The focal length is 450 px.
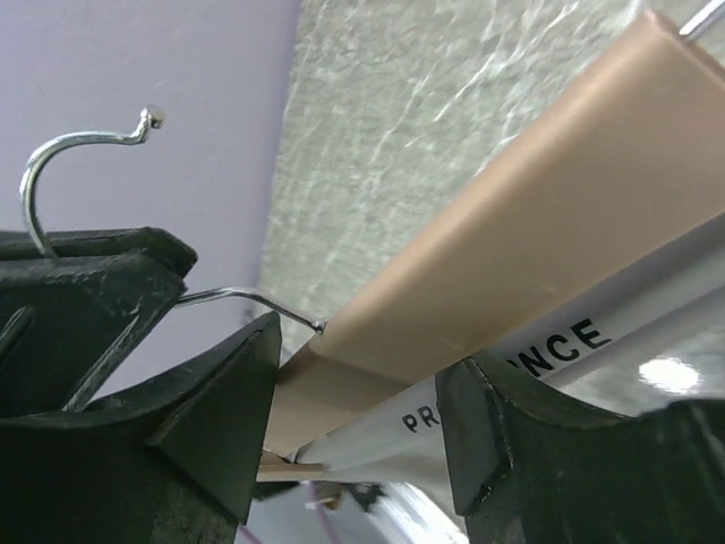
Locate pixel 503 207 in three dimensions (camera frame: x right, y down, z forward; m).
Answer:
(0.024, -0.011, 0.081)

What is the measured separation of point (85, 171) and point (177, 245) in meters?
0.569

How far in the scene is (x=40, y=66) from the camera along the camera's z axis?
1.651 ft

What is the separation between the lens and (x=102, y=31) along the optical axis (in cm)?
52.5

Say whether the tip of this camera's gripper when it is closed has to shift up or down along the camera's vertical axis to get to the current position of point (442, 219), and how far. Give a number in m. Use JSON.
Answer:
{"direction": "up", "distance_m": 0.029}

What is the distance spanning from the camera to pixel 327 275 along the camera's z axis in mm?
596

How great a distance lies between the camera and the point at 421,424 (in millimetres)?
155

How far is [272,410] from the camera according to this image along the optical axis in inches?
5.94

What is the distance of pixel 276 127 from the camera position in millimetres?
692

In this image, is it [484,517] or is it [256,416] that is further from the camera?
[256,416]

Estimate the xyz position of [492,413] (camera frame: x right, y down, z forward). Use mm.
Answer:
(21, 25, 77)

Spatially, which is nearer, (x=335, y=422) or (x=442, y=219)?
(x=442, y=219)

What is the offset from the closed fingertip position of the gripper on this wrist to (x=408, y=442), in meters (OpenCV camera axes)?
(0.019, 0.046, 0.017)

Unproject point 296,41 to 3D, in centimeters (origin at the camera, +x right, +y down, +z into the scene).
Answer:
(-10.9, -33.2, 64.4)

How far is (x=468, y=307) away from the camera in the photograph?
99mm

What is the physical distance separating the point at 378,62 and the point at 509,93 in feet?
0.616

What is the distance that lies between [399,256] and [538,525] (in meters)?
0.057

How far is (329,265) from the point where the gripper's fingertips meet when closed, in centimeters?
45.0

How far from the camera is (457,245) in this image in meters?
0.088

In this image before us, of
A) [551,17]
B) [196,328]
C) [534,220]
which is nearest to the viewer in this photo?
[534,220]

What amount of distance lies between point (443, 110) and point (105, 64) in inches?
16.49

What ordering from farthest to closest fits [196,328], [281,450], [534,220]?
[196,328]
[281,450]
[534,220]

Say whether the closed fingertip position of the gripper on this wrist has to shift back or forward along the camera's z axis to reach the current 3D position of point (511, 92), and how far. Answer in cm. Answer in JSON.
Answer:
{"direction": "forward", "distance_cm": 23.2}

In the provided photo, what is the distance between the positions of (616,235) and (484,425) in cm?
4.2

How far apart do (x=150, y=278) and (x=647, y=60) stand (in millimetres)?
103

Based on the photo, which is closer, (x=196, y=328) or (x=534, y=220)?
(x=534, y=220)

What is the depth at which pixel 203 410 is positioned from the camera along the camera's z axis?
8.4 centimetres
